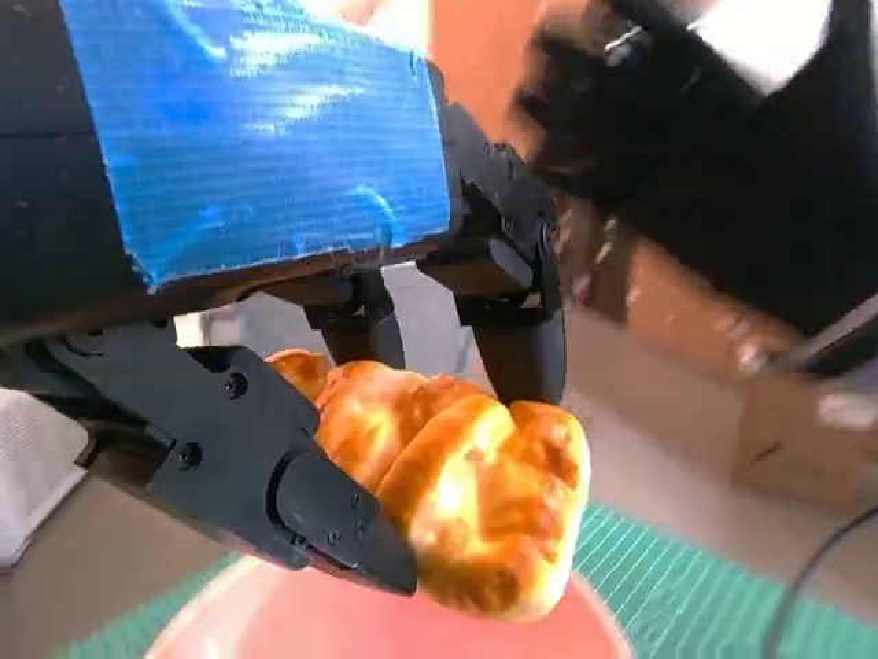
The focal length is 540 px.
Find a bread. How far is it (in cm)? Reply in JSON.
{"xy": [480, 481], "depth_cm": 10.5}
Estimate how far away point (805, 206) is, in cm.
14.3
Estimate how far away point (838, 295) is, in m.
0.146
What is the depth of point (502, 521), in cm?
10.1
